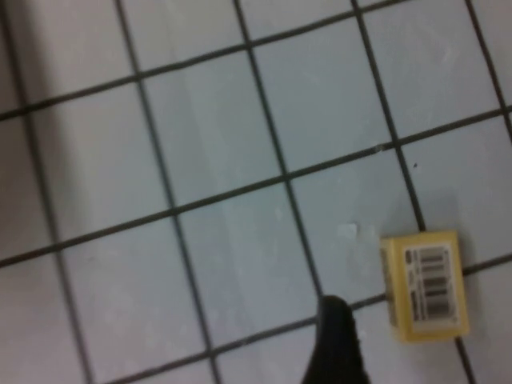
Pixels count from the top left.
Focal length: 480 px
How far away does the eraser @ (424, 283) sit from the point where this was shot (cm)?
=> 16.5 centimetres
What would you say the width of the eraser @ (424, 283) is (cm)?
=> 2.6 centimetres
